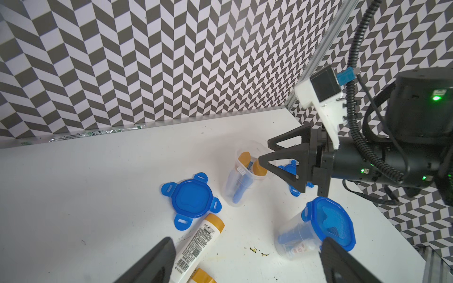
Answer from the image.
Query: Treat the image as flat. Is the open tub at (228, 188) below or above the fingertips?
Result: above
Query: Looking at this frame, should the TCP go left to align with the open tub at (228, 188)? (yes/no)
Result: yes
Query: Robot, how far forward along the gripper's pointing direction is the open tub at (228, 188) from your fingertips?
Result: about 212 mm
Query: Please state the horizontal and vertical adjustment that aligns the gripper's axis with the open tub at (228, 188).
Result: left 26 mm, down 136 mm
